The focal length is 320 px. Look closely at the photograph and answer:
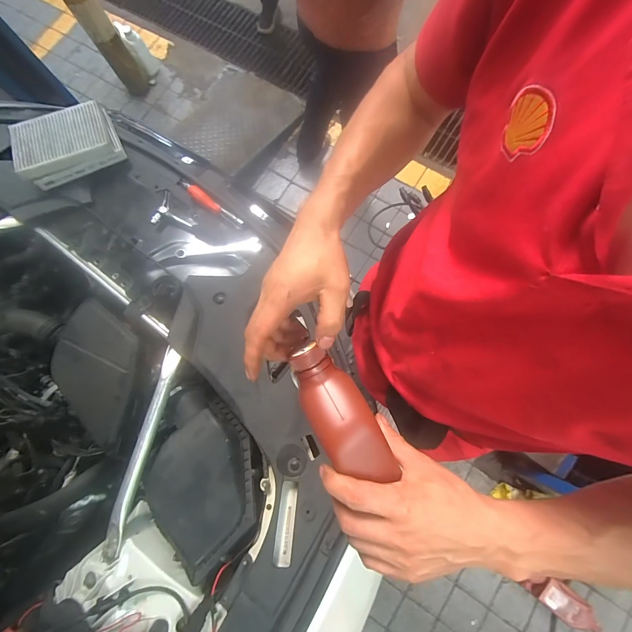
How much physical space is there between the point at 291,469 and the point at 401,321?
0.43m

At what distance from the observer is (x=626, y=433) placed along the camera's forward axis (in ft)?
0.66

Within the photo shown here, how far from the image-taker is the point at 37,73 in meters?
1.45

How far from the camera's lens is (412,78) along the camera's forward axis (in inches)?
14.18

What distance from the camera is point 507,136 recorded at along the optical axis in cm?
20.1

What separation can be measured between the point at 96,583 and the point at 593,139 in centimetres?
88.5

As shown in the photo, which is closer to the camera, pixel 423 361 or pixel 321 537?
pixel 423 361

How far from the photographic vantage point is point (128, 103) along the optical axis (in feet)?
6.66

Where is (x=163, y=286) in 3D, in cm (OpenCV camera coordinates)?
(-35.6, -7.0, 74.6)

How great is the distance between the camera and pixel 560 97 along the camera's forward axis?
0.556ft

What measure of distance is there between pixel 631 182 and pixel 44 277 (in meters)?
1.30

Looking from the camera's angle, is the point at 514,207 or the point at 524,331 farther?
the point at 524,331

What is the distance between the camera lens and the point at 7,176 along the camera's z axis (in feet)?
2.88

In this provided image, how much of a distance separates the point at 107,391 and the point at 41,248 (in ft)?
2.04

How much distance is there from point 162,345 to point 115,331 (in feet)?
0.34

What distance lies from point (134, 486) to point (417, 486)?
57.3cm

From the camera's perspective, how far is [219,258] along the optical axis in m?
0.78

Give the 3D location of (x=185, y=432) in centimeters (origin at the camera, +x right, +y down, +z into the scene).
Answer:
(-26.7, 23.7, 65.3)

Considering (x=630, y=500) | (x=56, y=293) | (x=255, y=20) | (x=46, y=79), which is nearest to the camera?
(x=630, y=500)

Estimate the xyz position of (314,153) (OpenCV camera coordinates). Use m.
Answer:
(-0.008, -0.911, 1.791)

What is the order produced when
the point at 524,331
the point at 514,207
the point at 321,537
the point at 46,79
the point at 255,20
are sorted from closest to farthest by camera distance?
the point at 514,207
the point at 524,331
the point at 321,537
the point at 46,79
the point at 255,20

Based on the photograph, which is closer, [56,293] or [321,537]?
[321,537]

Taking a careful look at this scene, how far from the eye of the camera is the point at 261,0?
2113mm
